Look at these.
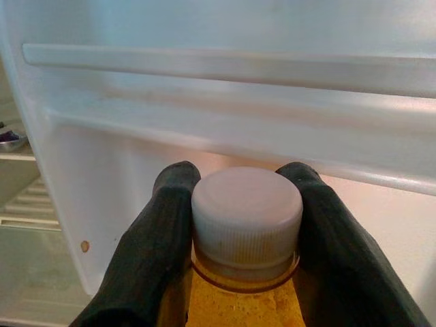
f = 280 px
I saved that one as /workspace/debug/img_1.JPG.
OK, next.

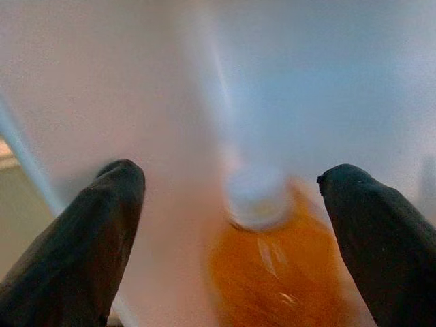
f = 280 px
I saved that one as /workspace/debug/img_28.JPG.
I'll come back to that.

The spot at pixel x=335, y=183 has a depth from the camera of 8.1 cm.
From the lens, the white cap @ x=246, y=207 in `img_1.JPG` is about 6.5 cm away.
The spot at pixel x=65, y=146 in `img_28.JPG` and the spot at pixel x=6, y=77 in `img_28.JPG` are 2.4 cm apart.
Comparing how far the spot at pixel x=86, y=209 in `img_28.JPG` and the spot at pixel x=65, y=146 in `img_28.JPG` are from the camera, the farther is the spot at pixel x=65, y=146 in `img_28.JPG`.
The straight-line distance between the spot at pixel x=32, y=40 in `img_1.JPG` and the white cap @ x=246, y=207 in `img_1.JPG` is 19.0 cm.
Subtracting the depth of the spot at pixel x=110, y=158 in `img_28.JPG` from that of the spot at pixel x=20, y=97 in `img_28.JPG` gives -2.4 cm.
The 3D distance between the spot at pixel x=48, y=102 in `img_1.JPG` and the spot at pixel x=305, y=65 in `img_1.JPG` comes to 17.1 cm.
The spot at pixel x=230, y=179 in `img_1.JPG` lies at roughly 7.7 cm from the camera.
